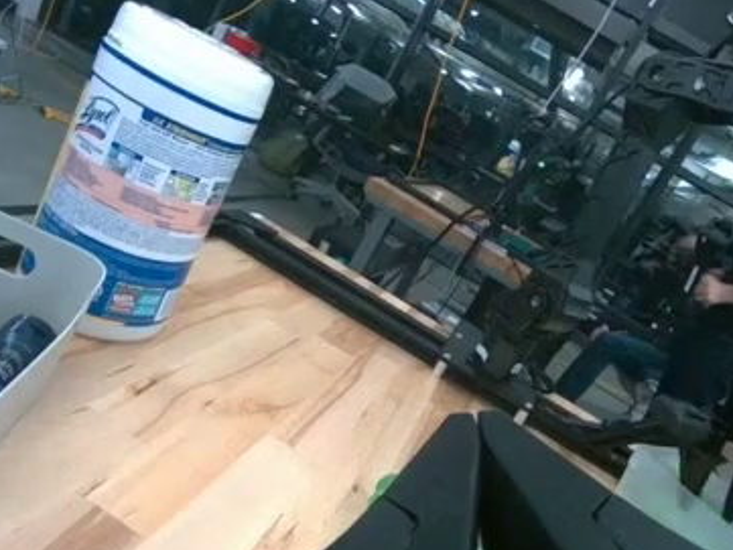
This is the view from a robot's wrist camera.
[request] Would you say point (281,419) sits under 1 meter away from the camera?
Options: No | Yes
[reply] Yes
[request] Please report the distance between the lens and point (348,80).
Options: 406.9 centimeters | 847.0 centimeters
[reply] 406.9 centimeters
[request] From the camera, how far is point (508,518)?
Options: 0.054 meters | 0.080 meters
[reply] 0.080 meters
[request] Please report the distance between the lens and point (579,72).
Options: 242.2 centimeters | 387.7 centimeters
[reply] 387.7 centimeters
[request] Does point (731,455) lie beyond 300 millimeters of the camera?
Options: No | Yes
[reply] Yes
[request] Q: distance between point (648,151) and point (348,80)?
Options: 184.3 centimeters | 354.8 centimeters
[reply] 354.8 centimeters
